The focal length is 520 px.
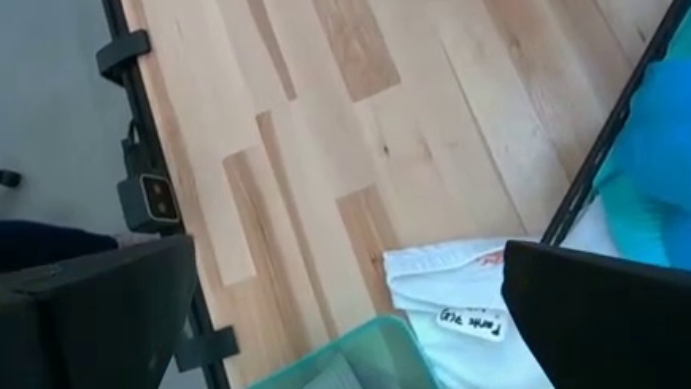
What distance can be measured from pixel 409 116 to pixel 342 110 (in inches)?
2.31

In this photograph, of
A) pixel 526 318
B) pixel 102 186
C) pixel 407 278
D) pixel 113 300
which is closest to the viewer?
pixel 113 300

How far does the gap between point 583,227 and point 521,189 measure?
57 millimetres

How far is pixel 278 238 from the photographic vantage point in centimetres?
45.2

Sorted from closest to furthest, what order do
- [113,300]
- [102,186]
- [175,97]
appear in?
[113,300]
[175,97]
[102,186]

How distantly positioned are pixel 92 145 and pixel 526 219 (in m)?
1.418

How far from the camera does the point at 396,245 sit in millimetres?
431

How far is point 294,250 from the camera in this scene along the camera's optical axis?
44.8cm

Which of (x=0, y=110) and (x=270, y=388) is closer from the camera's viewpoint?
(x=270, y=388)

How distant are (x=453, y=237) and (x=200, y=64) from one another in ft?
0.939

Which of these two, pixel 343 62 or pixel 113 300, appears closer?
pixel 113 300

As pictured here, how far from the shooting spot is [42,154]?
152.4 cm

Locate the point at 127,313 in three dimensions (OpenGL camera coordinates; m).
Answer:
(-0.035, -0.019, -0.081)

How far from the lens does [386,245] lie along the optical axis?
433 millimetres

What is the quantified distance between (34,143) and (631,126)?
5.502ft

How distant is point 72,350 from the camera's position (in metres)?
0.065

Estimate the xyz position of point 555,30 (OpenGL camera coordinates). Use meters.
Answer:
(0.170, 0.133, -0.426)

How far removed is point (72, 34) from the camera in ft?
5.128

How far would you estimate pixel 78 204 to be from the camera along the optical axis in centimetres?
147.6

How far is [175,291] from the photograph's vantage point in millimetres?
101

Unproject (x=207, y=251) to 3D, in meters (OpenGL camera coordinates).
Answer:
(-0.127, -0.052, -0.464)

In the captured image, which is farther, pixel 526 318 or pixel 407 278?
pixel 407 278

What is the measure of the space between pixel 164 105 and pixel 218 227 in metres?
0.136
